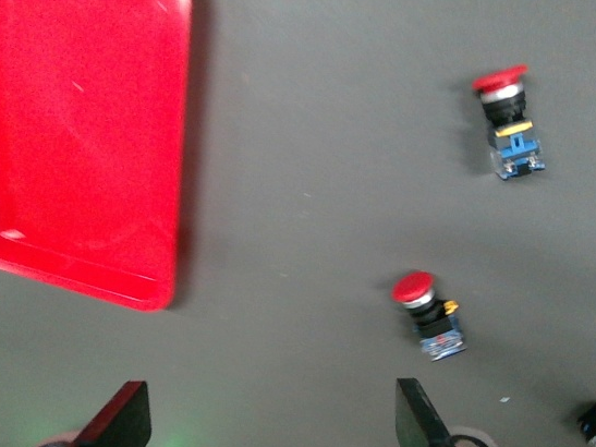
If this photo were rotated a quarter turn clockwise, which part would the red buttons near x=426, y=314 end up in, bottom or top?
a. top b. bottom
b
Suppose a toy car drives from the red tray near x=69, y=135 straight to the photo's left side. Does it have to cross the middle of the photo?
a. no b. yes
a
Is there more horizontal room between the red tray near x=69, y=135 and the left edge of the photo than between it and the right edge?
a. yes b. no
b
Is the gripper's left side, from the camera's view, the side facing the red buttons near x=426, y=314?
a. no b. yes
a
